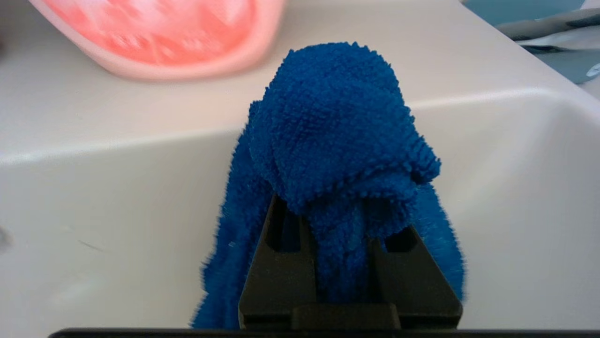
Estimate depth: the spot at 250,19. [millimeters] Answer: 125 millimeters
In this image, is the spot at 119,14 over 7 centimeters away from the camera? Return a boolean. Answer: true
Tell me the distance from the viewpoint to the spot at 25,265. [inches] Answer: 5.6 inches
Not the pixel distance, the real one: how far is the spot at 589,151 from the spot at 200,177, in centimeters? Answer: 18.5 centimeters
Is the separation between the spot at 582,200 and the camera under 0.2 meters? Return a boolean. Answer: true
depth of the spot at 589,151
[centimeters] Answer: 14.3 centimeters
